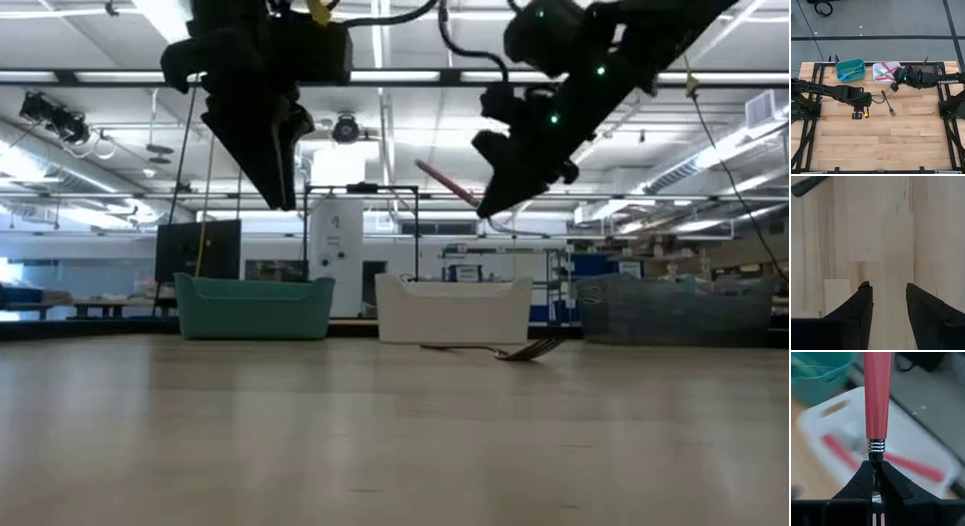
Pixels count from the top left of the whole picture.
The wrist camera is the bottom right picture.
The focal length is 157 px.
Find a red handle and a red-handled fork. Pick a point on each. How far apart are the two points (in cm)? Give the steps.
Red handle: at (877, 381), depth ≈ 8.8 cm
Red-handled fork: at (877, 395), depth ≈ 8.9 cm
Offset across the image ≈ 0.8 cm
Depth offset = 8.9 − 8.8 = 0.1 cm
Straight-line distance = √(offset across the image² + depth offset²) = √(0.8² + 0.1²) = 0.8 cm
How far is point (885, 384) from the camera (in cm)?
9.0
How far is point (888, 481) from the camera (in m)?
0.079
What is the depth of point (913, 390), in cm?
183.0
